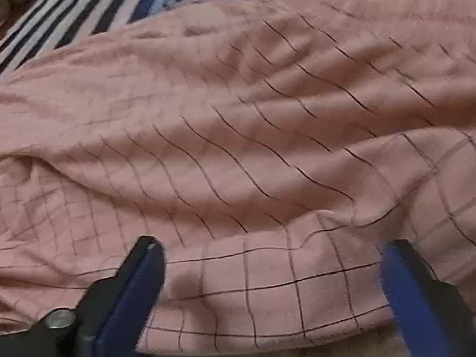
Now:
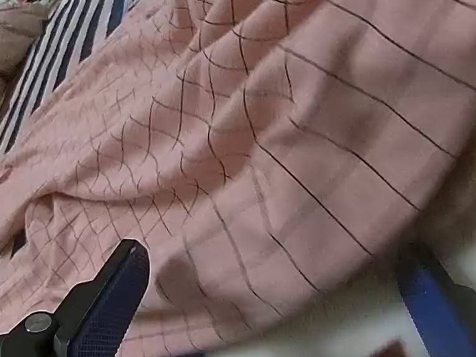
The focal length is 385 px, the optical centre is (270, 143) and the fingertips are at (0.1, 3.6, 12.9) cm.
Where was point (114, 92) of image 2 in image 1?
[129, 86]
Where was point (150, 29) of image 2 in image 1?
[191, 47]
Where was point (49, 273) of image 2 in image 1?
[7, 233]
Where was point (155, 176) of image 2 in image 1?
[171, 192]
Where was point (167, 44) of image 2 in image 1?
[202, 70]
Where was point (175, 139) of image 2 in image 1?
[195, 162]
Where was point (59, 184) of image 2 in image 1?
[48, 153]
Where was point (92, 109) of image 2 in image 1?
[99, 91]
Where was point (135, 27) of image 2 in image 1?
[171, 34]
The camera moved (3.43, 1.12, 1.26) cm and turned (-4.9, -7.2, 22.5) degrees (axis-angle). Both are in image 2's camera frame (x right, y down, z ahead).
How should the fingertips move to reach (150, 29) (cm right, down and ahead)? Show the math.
Same point in image 1: (191, 47)
Lens distortion: significant, but it mostly cancels in the depth
Without the rotation = (191, 47) rotated by (4.9, 7.2, -22.5) degrees = (201, 43)
Disparity in x = 201 - 150 = 51 px
Pixels from centre = 201 - 270 = -69 px
Depth = (focal length * move right - pixels from centre * move ahead) / disparity = (385 * 3.43 - (-69) * 1.26) / 51 = (1320.55 - (-86.94)) / 51 = 1407.49 / 51 = 27.6 cm
Right of the camera: about -9.2 cm
Down from the camera: about -8.8 cm
From the fingertips = (right, down, depth) - fingertips = (-9.2, -8.8, 27.6) - (0.1, 3.6, 12.9) = (-9.3, -12.4, 14.7) cm
Between the fingers? no
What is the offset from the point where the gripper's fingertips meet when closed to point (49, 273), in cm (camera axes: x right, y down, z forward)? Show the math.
Same point in image 1: (7, 233)
Lens distortion: significant, but it mostly cancels in the depth
Without the rotation = (7, 233) rotated by (4.9, 7.2, -22.5) degrees = (119, 271)
Disparity in x = 119 - 49 = 70 px
Pixels from centre = 119 - 270 = -151 px
Depth = (focal length * move right - pixels from centre * move ahead) / disparity = (385 * 3.43 - (-151) * 1.26) / 70 = (1320.55 - (-190.26)) / 70 = 1510.81 / 70 = 21.6 cm
Right of the camera: about -14.8 cm
Down from the camera: about 8.7 cm
From the fingertips = (right, down, depth) - fingertips = (-14.8, 8.7, 21.6) - (0.1, 3.6, 12.9) = (-14.9, 5.1, 8.7) cm
Between the fingers? no
